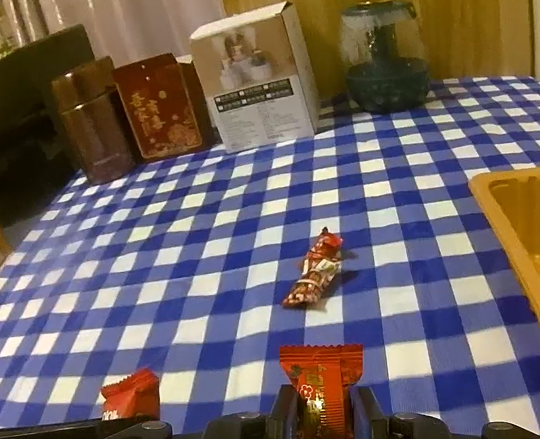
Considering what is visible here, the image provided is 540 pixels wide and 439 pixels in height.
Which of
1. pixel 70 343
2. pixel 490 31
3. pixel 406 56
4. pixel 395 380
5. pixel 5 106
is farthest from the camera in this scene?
pixel 5 106

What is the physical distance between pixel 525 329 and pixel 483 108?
1.388ft

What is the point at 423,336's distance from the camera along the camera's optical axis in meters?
0.27

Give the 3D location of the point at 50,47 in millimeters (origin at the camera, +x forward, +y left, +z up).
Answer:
(850, 507, 411)

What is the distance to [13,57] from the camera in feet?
2.53

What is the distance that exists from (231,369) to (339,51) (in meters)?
0.50

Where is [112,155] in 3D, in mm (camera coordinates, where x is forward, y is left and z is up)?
(676, 257, 112)

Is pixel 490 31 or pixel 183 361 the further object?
pixel 490 31

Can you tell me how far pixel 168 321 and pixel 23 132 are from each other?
75.4 centimetres

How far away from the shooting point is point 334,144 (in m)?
0.56

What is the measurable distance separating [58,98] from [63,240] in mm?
242

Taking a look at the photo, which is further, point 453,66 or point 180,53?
point 180,53

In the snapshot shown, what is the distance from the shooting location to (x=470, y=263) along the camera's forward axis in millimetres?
314

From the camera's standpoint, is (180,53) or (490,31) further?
(180,53)

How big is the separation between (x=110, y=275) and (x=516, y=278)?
1.288 feet

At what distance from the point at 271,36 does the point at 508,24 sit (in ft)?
1.38

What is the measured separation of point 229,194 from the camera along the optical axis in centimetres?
52.6

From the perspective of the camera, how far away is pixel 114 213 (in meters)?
0.58

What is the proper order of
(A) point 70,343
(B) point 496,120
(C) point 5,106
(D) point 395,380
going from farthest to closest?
(C) point 5,106
(B) point 496,120
(A) point 70,343
(D) point 395,380

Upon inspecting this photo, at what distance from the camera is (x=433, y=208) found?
1.273 ft

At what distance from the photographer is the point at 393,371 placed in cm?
25.2

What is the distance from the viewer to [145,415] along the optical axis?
193 mm

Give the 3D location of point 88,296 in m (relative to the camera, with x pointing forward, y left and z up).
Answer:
(0.426, 0.194, -0.074)
